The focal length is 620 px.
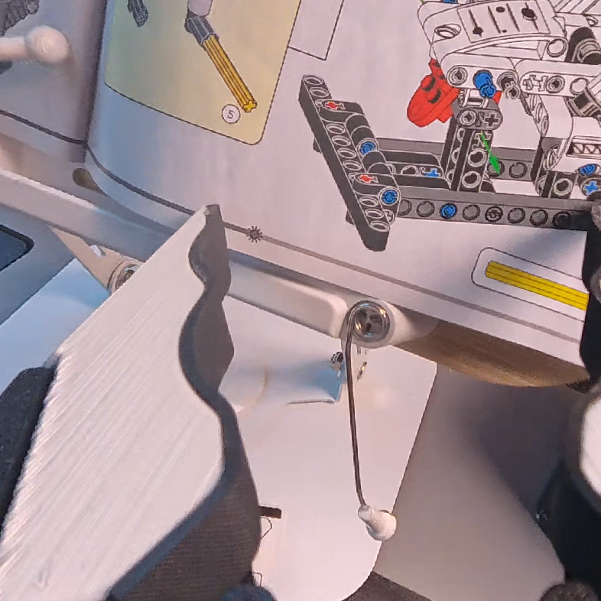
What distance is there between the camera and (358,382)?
0.341 meters

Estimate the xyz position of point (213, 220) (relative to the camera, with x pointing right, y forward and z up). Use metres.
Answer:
(-0.016, 0.128, 0.016)

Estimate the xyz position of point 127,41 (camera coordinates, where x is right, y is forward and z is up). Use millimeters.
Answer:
(-42, 165, 67)

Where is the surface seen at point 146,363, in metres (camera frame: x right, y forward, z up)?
(-0.021, 0.094, -0.009)

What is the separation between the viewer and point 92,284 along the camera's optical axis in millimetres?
386

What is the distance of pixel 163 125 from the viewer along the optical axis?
163 millimetres

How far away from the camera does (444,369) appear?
0.354m

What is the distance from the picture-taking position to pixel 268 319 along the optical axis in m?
0.367

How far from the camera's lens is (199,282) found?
110 millimetres

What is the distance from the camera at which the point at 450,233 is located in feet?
0.489

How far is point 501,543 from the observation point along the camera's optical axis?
0.936 feet

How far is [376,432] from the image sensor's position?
320mm
